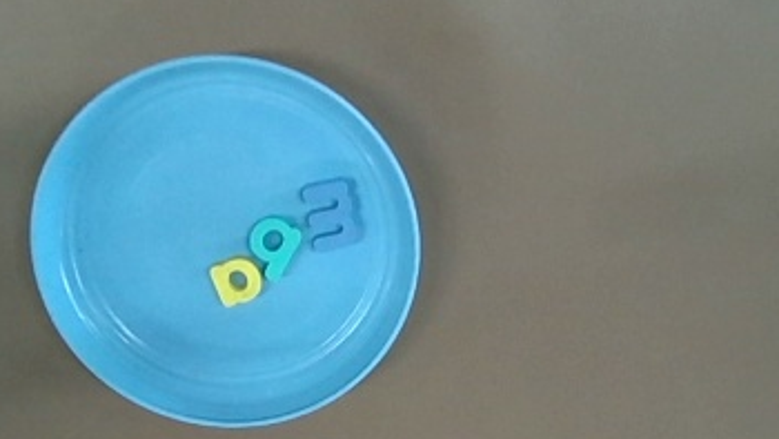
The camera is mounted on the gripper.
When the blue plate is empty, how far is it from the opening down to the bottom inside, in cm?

1.9

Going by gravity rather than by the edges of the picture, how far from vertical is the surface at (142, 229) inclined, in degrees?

88

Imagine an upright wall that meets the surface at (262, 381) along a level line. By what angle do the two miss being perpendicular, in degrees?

25

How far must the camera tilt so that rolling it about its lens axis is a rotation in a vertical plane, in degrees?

74

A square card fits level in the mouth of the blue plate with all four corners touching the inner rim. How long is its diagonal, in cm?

18.7

